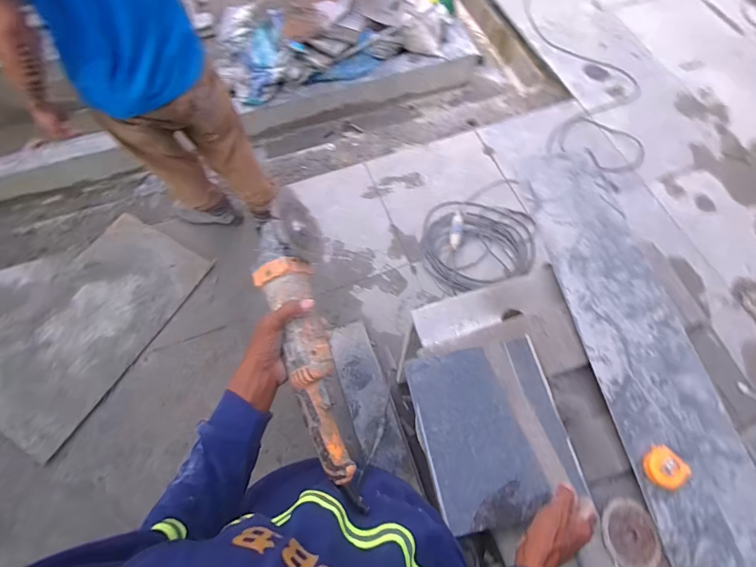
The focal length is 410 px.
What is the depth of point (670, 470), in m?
0.68
